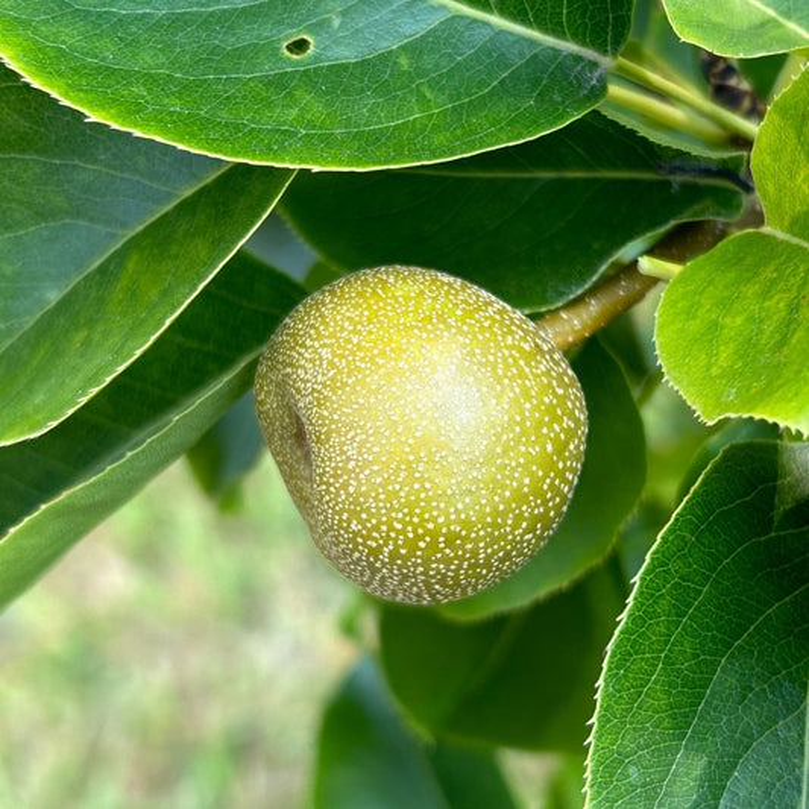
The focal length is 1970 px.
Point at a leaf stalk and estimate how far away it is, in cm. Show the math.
Position in the image: (686, 97)
Edges: (615, 61), (756, 132)
Apparent span = √((756 - 615)² + (132 - 61)²) = 158 px
Actual span ≈ 2.6 cm
Depth = focal length · actual span / apparent span = 1970 · 2.6 / 158 = 32.4 cm
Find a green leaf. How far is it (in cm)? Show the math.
Position in the image: (515, 210)
Edges: (296, 228), (738, 187)
Apparent span = √((738 - 296)² + (228 - 187)²) = 444 px
Actual span ≈ 7.5 cm
Depth = focal length · actual span / apparent span = 1970 · 7.5 / 444 = 33.3 cm
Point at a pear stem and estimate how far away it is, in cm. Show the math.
Position in the image: (595, 307)
Edges: (548, 336), (657, 278)
Apparent span = √((657 - 548)² + (336 - 278)²) = 123 px
Actual span ≈ 2.0 cm
Depth = focal length · actual span / apparent span = 1970 · 2.0 / 123 = 32.0 cm
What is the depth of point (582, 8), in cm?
31.1
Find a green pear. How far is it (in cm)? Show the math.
Position in the image: (422, 430)
Edges: (319, 290), (519, 566)
Apparent span = √((519 - 319)² + (566 - 290)²) = 341 px
Actual span ≈ 5.1 cm
Depth = focal length · actual span / apparent span = 1970 · 5.1 / 341 = 29.5 cm
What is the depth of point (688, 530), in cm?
29.1
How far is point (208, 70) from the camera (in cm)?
28.6
